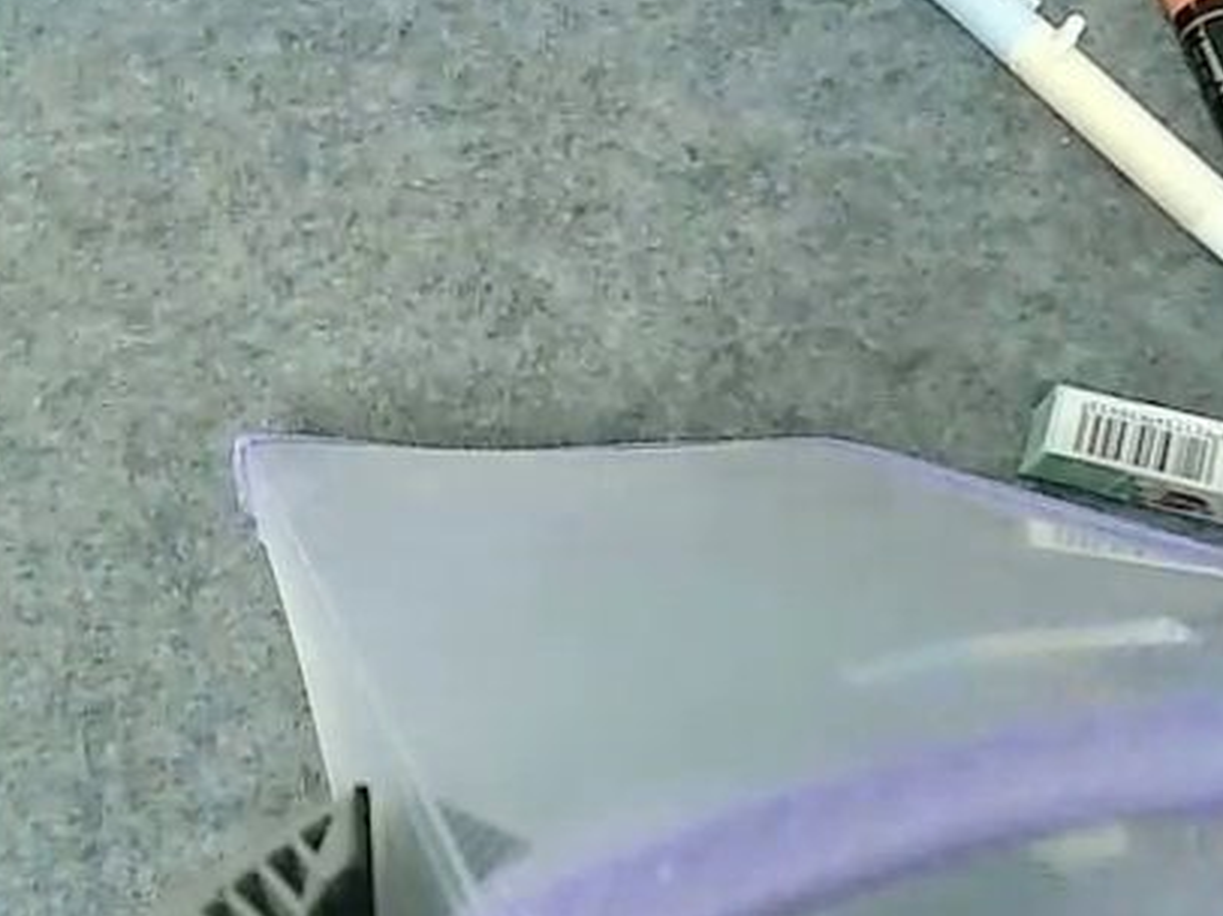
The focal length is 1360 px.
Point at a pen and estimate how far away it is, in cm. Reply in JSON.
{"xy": [1040, 52], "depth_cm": 31.0}
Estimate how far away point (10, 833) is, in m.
0.287
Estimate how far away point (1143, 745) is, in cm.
9.6
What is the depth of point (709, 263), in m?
0.310
